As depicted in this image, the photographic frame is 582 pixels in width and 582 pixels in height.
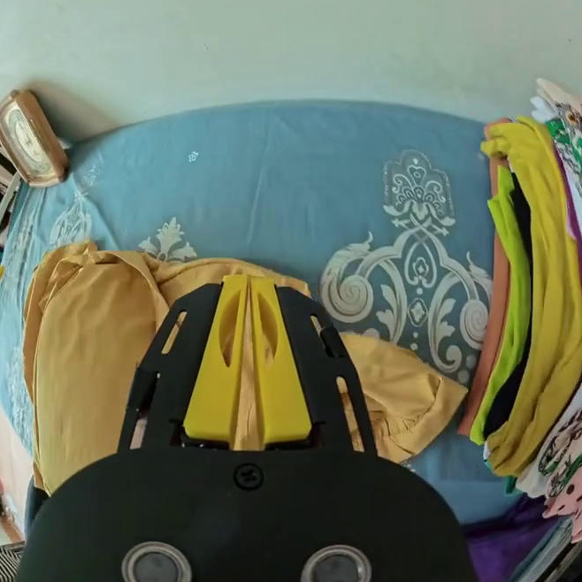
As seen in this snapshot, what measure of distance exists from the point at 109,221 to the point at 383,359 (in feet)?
2.087

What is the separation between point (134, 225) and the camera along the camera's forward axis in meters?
0.457

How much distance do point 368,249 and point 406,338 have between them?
0.444ft

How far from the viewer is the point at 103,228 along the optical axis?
18.99 inches

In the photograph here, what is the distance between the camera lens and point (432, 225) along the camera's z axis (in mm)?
343

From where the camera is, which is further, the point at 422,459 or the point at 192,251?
the point at 192,251

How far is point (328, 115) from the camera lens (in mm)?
418

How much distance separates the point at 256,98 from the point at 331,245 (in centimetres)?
40.0

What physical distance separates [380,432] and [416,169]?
0.398 metres

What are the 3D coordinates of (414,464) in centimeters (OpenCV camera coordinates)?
(18.0, 23.7, 27.7)

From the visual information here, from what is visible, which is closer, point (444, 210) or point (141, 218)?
point (444, 210)

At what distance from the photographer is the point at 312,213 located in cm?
38.2

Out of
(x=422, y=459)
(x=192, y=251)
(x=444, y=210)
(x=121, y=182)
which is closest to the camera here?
(x=422, y=459)

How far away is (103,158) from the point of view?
55.4 cm

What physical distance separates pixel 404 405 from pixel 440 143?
0.435 m

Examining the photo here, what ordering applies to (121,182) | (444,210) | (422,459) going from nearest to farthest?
1. (422,459)
2. (444,210)
3. (121,182)

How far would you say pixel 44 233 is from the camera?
0.563m

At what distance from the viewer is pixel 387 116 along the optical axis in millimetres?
397

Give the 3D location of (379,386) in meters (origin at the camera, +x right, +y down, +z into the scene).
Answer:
(0.117, 0.122, 0.299)

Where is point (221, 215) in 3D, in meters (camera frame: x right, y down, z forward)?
(-0.121, -0.134, 0.414)

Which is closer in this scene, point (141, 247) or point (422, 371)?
point (422, 371)

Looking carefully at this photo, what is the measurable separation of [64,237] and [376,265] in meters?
0.817

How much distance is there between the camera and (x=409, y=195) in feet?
1.178
